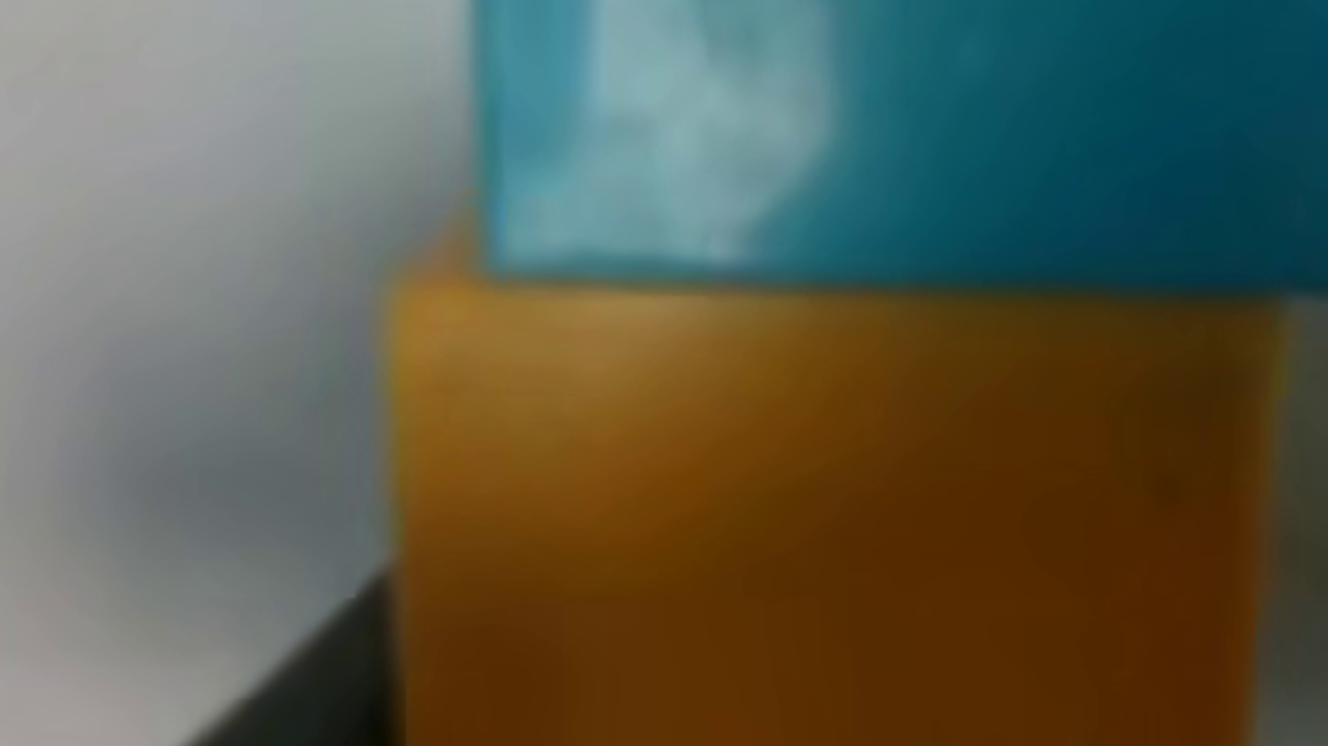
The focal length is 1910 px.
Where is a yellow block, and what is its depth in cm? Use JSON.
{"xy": [807, 593], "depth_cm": 9.7}
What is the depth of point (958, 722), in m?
0.099
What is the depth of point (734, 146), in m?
0.089
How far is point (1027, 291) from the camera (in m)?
0.094
